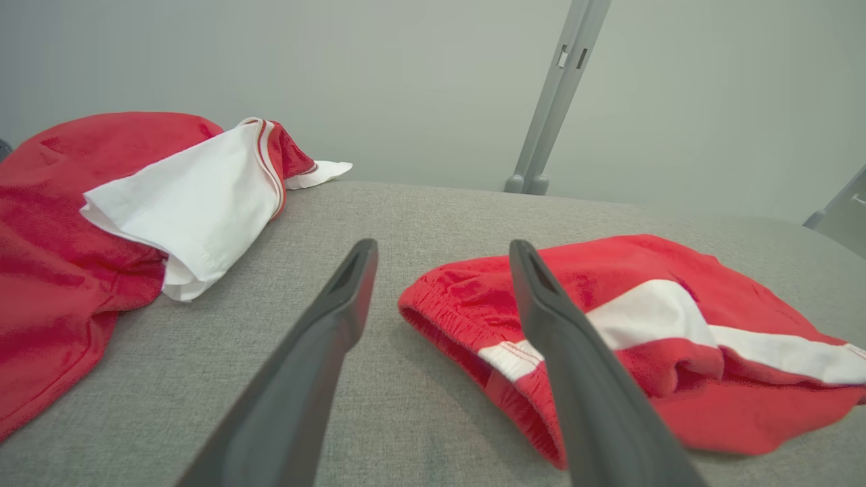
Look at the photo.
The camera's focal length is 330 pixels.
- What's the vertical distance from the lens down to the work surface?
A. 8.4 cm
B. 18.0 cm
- B
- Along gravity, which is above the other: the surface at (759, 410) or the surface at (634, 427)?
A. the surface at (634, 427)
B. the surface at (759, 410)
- A
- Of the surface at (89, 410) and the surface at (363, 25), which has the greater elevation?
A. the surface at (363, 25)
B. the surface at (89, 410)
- A
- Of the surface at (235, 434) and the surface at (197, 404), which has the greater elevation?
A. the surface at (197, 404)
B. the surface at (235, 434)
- B
